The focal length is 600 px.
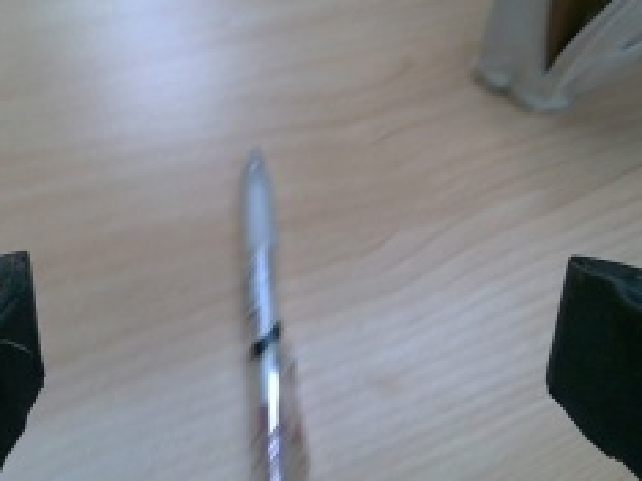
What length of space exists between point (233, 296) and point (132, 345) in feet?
0.130

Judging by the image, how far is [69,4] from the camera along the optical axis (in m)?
0.302

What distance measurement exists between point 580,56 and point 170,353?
0.203 m

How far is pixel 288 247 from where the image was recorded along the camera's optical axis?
0.743ft

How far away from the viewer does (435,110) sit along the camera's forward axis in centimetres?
28.6

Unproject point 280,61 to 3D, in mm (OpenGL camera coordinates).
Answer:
(-21, 87, -294)

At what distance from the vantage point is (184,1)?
31.5 cm

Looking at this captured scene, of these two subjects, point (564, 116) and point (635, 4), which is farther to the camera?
point (564, 116)

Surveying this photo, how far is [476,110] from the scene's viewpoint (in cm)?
29.0

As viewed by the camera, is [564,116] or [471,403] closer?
[471,403]

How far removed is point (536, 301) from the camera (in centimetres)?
22.8

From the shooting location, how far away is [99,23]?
294 millimetres

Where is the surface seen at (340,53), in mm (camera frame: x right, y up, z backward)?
(8, 92, -304)

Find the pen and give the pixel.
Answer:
[263,342]

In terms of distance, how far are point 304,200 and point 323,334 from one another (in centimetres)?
6.1

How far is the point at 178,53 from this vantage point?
0.946ft

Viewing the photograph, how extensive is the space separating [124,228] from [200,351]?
60 millimetres

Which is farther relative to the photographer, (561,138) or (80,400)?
(561,138)
